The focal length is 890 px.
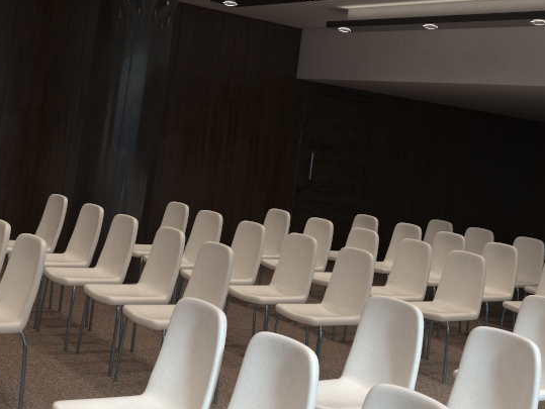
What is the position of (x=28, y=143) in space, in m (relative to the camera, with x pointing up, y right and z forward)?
(0.68, -2.75, 9.93)

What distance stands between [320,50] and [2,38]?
4.26 metres

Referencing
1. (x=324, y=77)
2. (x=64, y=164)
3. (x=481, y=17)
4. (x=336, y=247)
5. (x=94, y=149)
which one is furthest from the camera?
(x=336, y=247)

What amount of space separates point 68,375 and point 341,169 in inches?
306

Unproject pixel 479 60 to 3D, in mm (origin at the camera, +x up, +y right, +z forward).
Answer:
(1579, 2272, 9658)

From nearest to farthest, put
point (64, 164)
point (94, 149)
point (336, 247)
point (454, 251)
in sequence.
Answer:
1. point (454, 251)
2. point (94, 149)
3. point (64, 164)
4. point (336, 247)

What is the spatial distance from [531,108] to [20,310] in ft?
30.6

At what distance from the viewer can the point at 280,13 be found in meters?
10.9

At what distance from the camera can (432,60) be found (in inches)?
402

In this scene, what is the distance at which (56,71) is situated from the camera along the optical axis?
393 inches

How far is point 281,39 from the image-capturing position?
1189 cm

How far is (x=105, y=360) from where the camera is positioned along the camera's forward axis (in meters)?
6.10

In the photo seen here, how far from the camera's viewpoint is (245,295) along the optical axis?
21.5 feet

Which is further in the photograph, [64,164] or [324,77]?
[324,77]

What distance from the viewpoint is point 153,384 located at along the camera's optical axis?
382cm

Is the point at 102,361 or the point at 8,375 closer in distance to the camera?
the point at 8,375

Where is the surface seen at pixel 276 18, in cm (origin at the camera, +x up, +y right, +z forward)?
(241, 6, 1136)

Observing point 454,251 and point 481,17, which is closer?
point 454,251

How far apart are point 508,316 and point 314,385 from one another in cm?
736

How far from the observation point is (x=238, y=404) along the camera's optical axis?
336cm

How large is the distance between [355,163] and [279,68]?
1987 millimetres

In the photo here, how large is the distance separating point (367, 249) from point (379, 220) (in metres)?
5.46

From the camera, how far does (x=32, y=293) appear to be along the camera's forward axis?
15.6 feet
